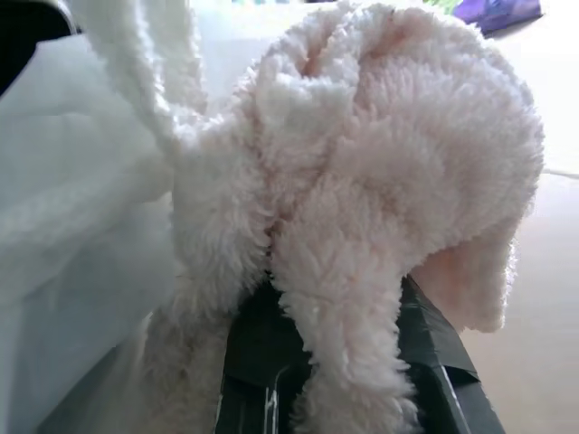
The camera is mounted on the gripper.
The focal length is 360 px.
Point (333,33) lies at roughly 6.5 cm from the camera.
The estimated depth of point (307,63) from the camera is 6.4 cm.
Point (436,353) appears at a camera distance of 5.6 cm.
